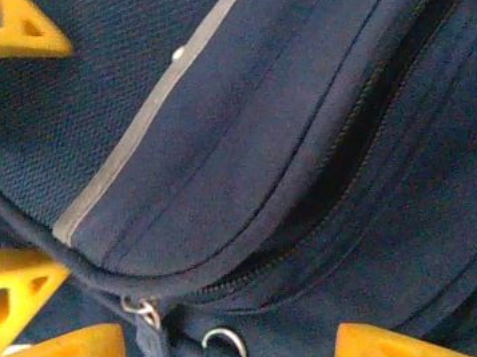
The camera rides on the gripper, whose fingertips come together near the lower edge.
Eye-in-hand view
Prompt: what correction lines the end effector up with the bag located at x=353, y=95? horizontal and vertical
Give it in cm.
Response: Right: 2.7cm and up: 3.3cm.

Prompt: For the zipper located at x=348, y=158, what's the left/right correction for the gripper (cm)?
Response: Right: 2.9cm.

Prompt: Give the vertical distance between the gripper's pointing direction and the zipper located at x=348, y=158 in the hand-mounted camera view. Give it in cm.
Response: Up: 1.5cm.

